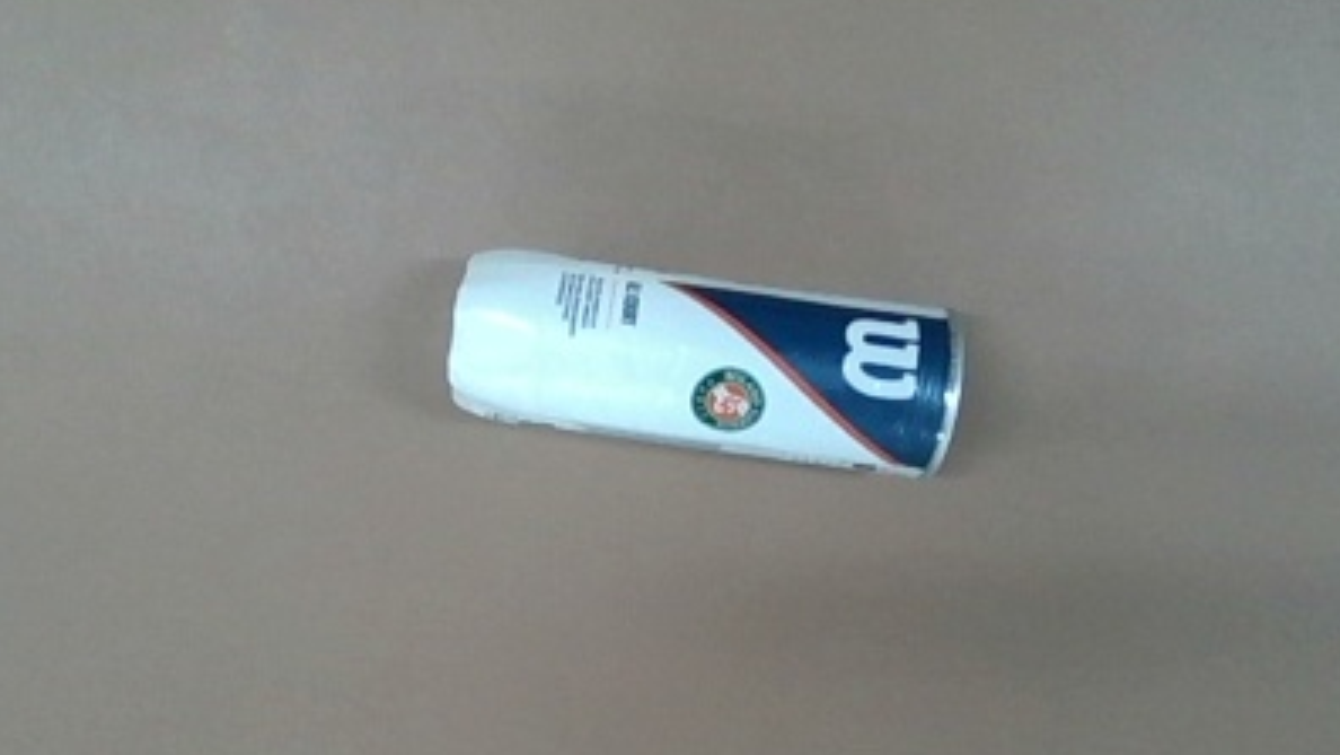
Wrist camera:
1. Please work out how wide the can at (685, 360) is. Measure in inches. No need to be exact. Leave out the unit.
3
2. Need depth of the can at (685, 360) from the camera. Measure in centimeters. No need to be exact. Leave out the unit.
54
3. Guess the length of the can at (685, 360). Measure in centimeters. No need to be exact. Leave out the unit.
21
